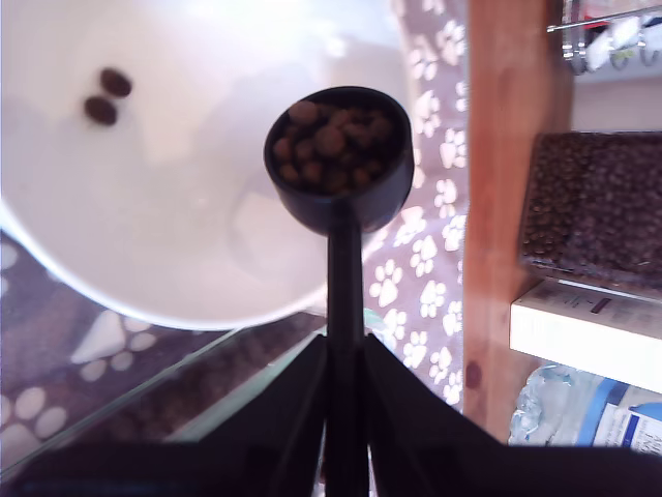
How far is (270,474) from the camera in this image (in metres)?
0.072

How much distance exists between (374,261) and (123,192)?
18.7cm

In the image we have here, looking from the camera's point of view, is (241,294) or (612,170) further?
(612,170)

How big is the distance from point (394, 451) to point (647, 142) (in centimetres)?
43.0

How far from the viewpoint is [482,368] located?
46.6 centimetres

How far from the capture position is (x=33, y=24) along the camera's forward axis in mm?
120

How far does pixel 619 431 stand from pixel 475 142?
1.062 ft

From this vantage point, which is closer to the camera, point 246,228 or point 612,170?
point 246,228

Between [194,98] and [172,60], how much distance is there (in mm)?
13

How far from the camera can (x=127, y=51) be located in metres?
0.146

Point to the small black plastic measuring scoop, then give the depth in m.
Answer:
(341, 155), 0.141 m

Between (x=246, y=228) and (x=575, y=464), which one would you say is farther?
(x=246, y=228)

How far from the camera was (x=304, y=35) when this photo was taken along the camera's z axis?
0.159 meters

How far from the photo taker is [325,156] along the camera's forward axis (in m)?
0.141

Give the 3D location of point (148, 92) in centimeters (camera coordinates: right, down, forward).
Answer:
(-6.1, -5.1, 15.2)

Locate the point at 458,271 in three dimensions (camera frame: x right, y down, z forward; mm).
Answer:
(101, 17, 393)

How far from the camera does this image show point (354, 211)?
0.439 feet

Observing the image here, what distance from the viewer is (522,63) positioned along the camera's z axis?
429 mm
